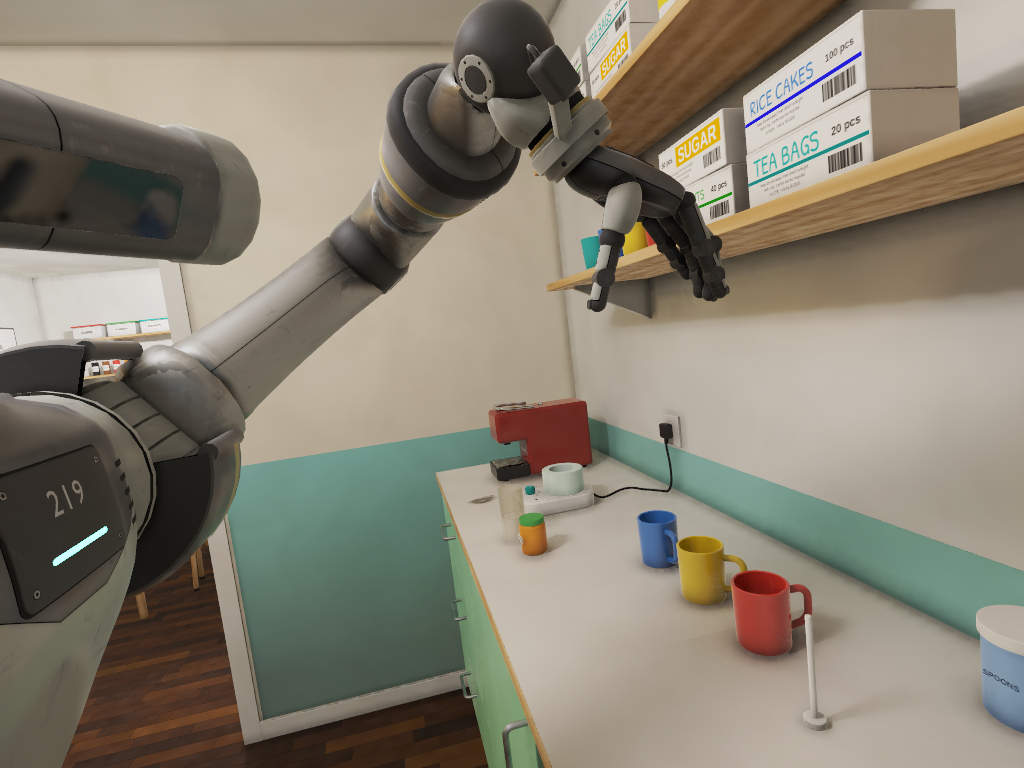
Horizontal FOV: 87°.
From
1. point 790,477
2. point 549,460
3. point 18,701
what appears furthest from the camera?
point 549,460

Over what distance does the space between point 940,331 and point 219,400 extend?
861mm

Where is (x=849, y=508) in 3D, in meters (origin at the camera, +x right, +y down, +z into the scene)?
(0.566, 0.209, 0.909)

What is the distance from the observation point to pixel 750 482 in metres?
1.16

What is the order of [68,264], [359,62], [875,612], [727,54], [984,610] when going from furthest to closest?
[68,264] → [359,62] → [727,54] → [875,612] → [984,610]

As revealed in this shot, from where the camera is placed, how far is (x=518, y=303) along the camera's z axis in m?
2.11

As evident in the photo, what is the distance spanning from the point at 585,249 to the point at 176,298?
140.3cm

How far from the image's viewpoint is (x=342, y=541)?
202.0 centimetres

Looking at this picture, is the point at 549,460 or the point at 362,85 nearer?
the point at 549,460

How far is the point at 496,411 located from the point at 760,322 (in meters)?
0.93

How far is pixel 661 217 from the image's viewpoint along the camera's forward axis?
431 millimetres

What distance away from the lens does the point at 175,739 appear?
2055 mm

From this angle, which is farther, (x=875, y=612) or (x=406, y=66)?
(x=406, y=66)

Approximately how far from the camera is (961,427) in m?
0.71

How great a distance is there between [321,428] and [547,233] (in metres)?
1.13

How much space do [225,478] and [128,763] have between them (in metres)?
2.33

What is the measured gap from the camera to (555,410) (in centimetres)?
176.9

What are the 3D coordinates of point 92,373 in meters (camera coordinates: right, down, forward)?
(-4.242, -0.106, 5.484)

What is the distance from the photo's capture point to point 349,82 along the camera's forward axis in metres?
1.92

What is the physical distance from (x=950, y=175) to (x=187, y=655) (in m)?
3.30

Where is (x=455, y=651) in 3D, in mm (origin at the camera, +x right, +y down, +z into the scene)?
(-224, 1060, 2149)

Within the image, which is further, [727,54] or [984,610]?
[727,54]

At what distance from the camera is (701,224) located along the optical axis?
0.40m
